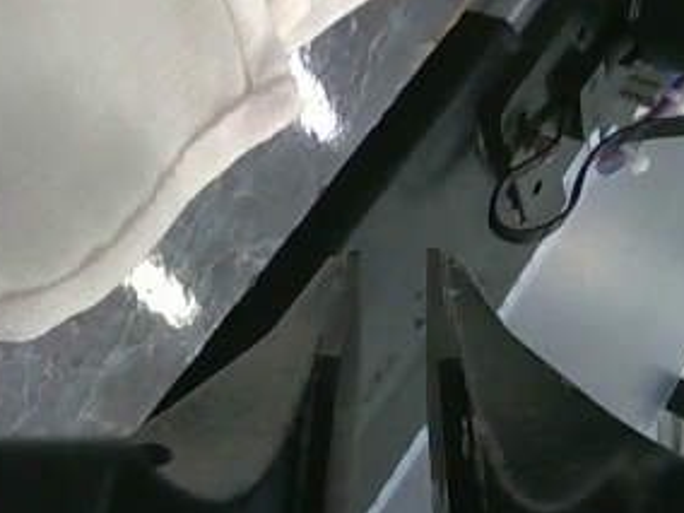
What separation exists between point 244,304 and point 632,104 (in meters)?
0.21

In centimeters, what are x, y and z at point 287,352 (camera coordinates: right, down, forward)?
(-0.6, 1.0, 10.5)

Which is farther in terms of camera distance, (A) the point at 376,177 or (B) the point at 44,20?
(A) the point at 376,177

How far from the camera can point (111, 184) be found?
16.2cm

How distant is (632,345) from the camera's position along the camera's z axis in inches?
22.56

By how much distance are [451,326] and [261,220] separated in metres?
0.12

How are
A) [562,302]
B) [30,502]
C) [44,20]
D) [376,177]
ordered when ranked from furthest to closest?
[562,302] → [376,177] → [44,20] → [30,502]

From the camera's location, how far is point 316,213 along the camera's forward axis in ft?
0.84

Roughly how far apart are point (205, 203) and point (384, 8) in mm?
67

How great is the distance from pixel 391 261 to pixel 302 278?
0.04m

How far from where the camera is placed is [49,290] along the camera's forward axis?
15.2 cm

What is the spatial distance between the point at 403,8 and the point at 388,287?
0.09 meters

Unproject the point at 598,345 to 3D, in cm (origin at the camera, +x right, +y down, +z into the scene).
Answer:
(13.9, 4.8, 51.1)

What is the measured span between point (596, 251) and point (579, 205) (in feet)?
0.18

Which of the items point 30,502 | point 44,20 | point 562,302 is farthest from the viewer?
point 562,302

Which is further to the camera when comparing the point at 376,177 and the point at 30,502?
the point at 376,177

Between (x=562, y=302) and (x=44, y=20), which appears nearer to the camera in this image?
(x=44, y=20)

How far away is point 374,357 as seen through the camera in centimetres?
29.9

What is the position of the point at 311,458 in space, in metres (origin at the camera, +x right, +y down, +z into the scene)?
(-0.003, 0.020, 0.096)

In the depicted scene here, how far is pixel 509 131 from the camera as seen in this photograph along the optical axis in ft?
0.96

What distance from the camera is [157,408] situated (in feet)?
0.74

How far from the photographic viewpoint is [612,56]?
0.32 m

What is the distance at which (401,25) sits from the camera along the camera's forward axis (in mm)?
240
